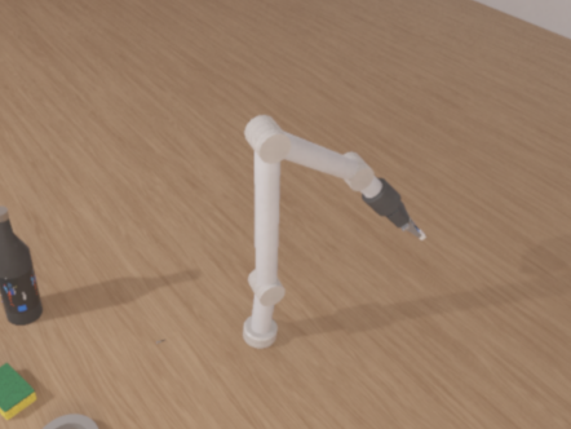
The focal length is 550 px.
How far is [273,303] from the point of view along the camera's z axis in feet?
3.91

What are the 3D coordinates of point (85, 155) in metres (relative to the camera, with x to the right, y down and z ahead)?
(-0.643, -0.190, 1.778)

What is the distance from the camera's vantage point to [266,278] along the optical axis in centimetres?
114.7

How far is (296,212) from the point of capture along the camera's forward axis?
1680 mm

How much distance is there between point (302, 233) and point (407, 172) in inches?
21.18

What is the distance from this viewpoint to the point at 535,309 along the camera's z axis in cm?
147.8

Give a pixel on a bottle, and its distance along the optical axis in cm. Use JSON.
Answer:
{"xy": [14, 272], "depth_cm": 114.5}

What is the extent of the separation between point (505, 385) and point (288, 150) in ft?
2.58

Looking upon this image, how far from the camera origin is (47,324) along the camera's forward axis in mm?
1255

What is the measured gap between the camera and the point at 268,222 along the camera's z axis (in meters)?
1.04

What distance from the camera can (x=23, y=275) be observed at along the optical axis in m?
1.17

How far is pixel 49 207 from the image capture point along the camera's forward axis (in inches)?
61.58

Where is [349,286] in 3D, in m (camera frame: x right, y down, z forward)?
(0.170, 0.190, 1.463)

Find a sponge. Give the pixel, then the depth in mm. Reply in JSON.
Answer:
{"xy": [7, 390], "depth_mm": 1086}
